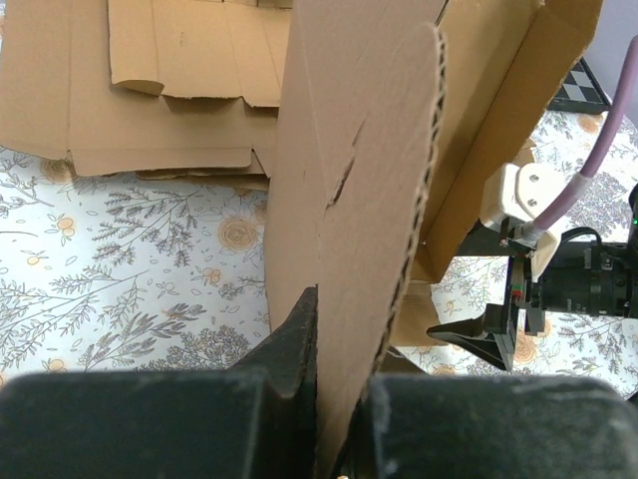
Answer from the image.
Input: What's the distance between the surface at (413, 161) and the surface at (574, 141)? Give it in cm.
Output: around 72.0 centimeters
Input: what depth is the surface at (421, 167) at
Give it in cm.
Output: around 6.4 centimeters
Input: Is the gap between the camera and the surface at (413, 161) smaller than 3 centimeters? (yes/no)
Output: no
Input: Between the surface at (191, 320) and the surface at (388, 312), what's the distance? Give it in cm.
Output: around 35.2 centimeters
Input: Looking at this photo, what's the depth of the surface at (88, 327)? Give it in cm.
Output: around 36.7 centimeters
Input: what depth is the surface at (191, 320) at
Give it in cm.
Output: around 38.9 centimeters
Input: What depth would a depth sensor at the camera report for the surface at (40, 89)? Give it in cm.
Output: around 43.7 centimeters
